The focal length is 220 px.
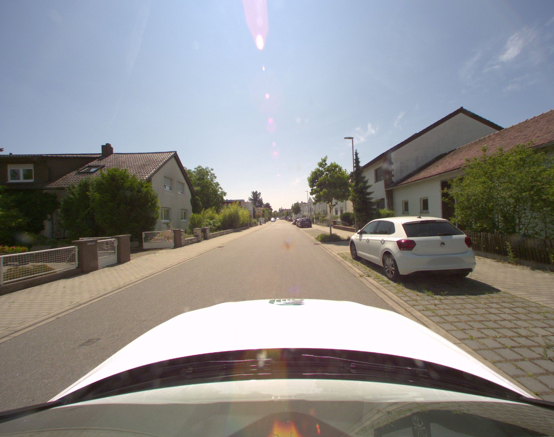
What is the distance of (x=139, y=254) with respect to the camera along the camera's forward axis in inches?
446

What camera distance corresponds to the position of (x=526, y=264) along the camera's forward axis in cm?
537

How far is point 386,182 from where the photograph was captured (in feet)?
58.1

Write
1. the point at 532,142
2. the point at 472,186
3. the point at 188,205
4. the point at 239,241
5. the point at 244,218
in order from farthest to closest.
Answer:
the point at 244,218 > the point at 188,205 > the point at 239,241 > the point at 532,142 > the point at 472,186

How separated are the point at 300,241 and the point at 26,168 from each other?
66.6ft

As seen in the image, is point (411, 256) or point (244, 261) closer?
point (411, 256)

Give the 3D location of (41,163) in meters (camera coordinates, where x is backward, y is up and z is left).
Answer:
(-16.00, 3.88, 16.87)

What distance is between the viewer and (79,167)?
18.6m

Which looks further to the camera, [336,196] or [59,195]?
[59,195]

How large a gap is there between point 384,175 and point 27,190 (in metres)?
26.2

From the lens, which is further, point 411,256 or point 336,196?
point 336,196

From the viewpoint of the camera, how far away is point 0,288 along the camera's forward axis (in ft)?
16.4

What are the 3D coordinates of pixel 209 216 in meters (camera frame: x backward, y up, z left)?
(-26.80, 0.27, 8.25)

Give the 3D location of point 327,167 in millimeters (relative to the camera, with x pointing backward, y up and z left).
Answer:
(-13475, 3170, -3220)

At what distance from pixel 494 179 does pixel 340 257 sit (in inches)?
213

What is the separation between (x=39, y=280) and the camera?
580 centimetres

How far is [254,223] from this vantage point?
47.6 meters

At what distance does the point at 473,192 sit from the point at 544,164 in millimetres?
1789

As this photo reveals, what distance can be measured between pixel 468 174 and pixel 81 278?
1342 cm

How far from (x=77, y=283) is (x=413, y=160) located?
2134cm

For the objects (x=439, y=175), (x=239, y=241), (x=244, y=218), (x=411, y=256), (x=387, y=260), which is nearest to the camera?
(x=411, y=256)

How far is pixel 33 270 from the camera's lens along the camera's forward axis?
6462 mm

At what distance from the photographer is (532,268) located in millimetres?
5077
